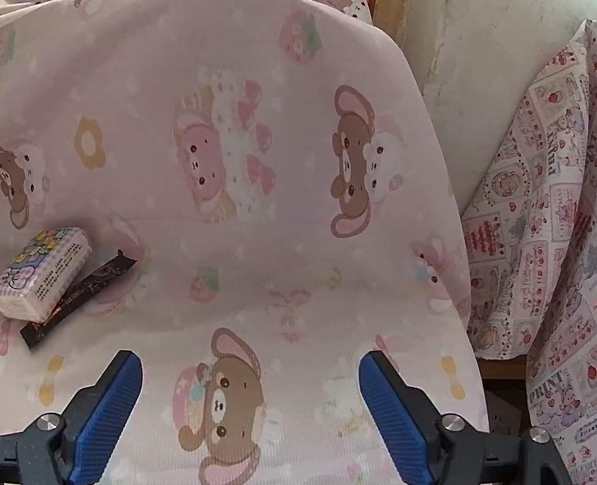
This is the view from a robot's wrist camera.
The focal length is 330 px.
> What's the camera's distance to the spot at pixel (301, 48)?
[A] 34.6 cm
[B] 73.8 cm
[C] 16.2 cm
[D] 7.6 cm
[C] 16.2 cm
> Tell me if the spot at pixel (492, 291) is beyond 59 cm from the camera.
[A] Yes
[B] No
[B] No
> Guess how far the spot at pixel (493, 86) is from the lens.
[A] 56.3 cm
[B] 28.5 cm
[C] 111.5 cm
[B] 28.5 cm
> How far is it from the spot at pixel (493, 86) over to the spot at pixel (71, 133)?
[A] 4.4 cm
[B] 18.8 cm
[C] 38.9 cm
[D] 9.1 cm
[C] 38.9 cm
> How far does the spot at pixel (190, 366) lie from the point of view of this shot?
[A] 10.8 cm
[B] 6.5 cm
[C] 17.7 cm
[C] 17.7 cm
